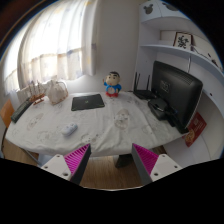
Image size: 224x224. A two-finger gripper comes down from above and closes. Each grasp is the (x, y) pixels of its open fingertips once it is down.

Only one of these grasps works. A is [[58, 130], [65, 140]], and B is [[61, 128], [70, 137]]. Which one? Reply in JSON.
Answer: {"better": "B", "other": "slips"}

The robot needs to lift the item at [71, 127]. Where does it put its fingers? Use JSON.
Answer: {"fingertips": [[62, 127], [73, 133]]}

